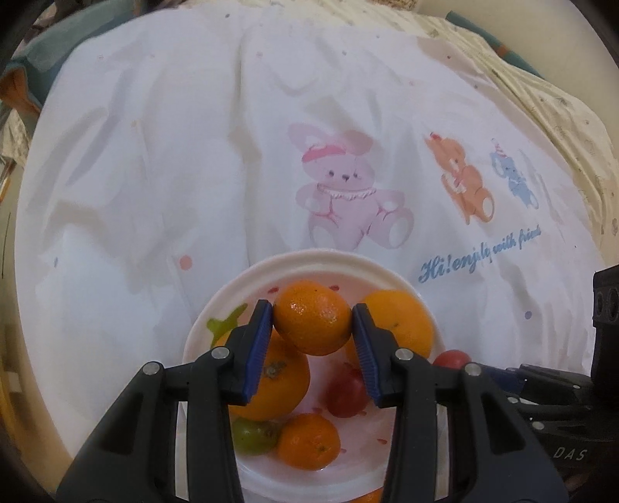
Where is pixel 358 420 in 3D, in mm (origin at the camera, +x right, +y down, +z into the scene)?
(37, 135, 149)

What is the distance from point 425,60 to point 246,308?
2.073 feet

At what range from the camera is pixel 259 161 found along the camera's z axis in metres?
0.203

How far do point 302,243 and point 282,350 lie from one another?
90 mm

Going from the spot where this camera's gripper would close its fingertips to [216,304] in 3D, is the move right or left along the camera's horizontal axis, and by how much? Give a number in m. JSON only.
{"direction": "left", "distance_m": 0.062}

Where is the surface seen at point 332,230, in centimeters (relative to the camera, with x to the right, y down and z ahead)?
(1.8, -1.5, 20.1)

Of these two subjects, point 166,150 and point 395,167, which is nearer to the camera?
point 166,150

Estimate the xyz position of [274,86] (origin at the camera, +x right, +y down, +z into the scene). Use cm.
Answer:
(-4.4, -19.9, 24.2)

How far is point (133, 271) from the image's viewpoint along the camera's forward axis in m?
0.147

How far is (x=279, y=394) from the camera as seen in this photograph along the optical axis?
0.109m

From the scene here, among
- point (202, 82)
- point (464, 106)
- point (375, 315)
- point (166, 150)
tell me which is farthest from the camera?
point (464, 106)

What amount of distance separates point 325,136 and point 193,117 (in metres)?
0.146

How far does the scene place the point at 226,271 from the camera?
0.536ft

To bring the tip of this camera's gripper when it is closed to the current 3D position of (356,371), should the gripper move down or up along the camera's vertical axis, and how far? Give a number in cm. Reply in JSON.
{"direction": "down", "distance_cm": 5.0}

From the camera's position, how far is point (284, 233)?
0.186 meters

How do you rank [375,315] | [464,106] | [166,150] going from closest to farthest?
[375,315]
[166,150]
[464,106]

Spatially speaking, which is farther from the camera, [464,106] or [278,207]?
[464,106]

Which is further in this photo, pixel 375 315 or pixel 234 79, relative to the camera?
pixel 234 79

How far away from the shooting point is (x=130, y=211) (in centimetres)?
15.9

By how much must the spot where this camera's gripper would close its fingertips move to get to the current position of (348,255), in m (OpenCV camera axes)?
(0.028, -0.030, 0.048)

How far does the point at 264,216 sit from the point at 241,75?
0.670 feet

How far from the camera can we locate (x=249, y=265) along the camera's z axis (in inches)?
6.72

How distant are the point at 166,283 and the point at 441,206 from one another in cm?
26.0

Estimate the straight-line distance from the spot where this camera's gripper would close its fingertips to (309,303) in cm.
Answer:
2.5

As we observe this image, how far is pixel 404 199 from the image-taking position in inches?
8.69

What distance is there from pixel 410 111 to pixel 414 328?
29.1cm

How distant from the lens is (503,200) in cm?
25.1
